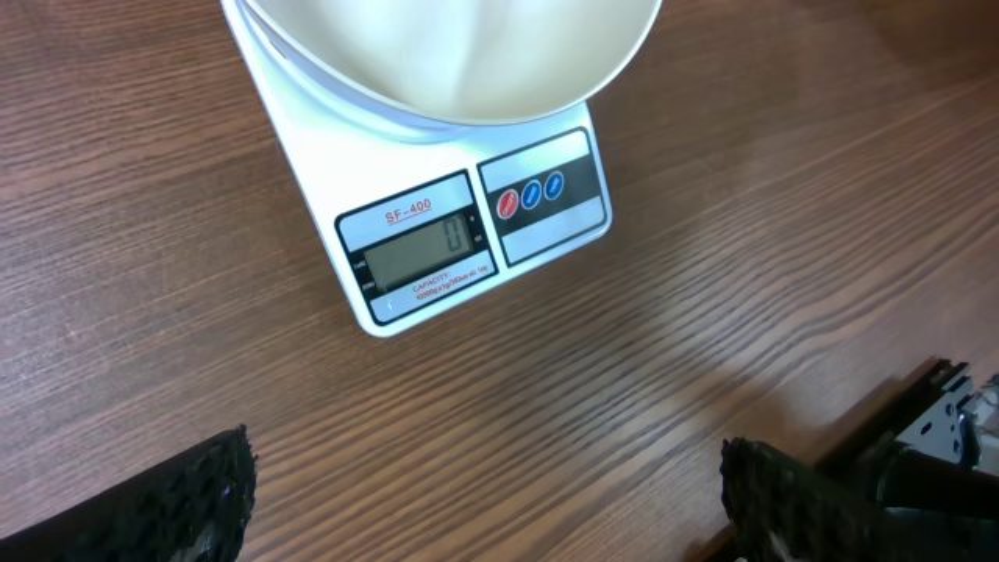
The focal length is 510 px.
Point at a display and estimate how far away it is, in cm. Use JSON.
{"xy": [434, 244], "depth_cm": 24.3}
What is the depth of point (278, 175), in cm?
23.0
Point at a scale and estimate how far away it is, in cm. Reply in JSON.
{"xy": [448, 208], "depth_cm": 24.3}
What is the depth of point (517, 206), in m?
0.260
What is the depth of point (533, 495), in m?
0.296
